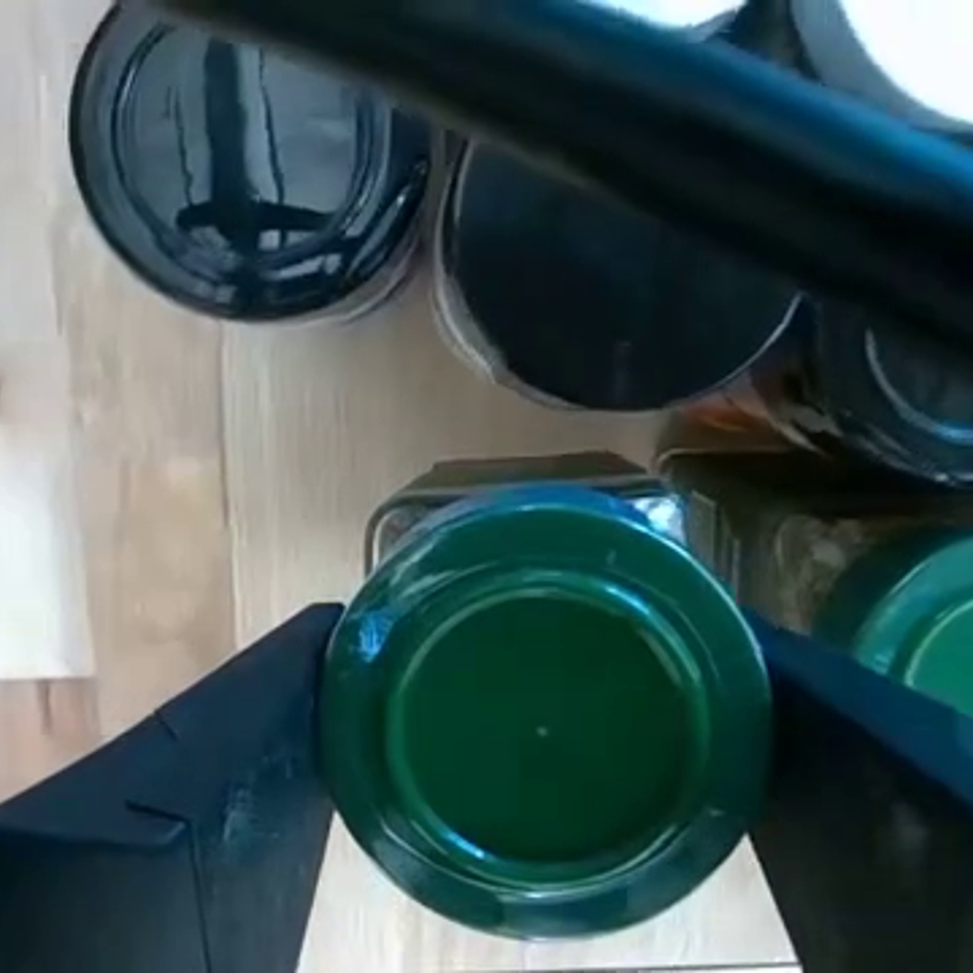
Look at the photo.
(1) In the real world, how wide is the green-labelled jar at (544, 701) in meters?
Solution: 0.044 metres
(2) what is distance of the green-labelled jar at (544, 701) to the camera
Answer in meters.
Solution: 0.086 metres
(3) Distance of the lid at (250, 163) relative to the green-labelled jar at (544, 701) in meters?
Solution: 0.072 metres
